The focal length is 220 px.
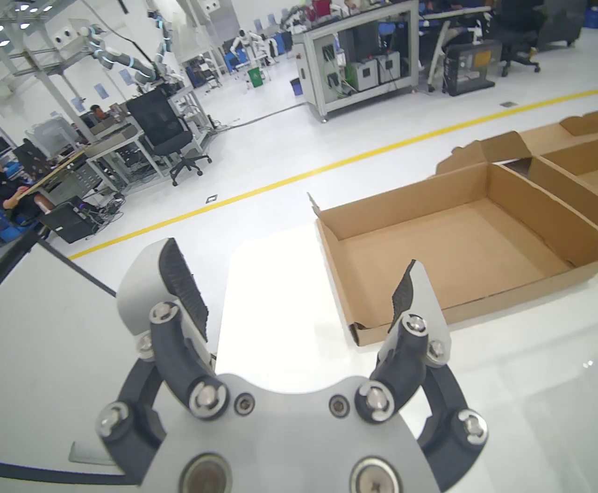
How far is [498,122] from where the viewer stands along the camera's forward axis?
1.816 metres

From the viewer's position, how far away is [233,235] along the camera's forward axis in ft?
5.896

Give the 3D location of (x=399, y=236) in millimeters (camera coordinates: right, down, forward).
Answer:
(195, -23, 400)

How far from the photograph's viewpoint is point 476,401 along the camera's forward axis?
217mm

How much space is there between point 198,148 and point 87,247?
6.340ft

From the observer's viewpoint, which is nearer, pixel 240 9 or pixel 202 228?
pixel 202 228

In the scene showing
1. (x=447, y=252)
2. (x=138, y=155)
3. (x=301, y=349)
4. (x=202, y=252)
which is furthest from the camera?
(x=138, y=155)

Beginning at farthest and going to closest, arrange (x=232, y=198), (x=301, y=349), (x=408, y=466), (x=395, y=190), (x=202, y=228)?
1. (x=232, y=198)
2. (x=202, y=228)
3. (x=395, y=190)
4. (x=301, y=349)
5. (x=408, y=466)

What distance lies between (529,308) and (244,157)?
3.059m

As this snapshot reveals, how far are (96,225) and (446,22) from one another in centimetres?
483.3

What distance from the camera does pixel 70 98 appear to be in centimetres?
339.9

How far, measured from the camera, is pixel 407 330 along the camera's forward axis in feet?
0.251

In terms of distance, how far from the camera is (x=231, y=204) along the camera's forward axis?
2.158 m

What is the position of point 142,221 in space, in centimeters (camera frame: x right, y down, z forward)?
(-169.7, -32.1, 250.7)

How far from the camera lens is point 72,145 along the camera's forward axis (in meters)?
3.067

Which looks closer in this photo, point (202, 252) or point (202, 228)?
point (202, 252)

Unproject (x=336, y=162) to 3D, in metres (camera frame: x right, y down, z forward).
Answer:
(0.431, -0.824, 2.120)

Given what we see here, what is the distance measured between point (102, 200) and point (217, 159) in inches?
78.27

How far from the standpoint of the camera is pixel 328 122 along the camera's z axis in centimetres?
280.4

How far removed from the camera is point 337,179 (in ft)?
6.239

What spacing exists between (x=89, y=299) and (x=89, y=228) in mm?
2967

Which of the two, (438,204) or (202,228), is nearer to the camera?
(438,204)

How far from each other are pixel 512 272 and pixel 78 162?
4452 mm
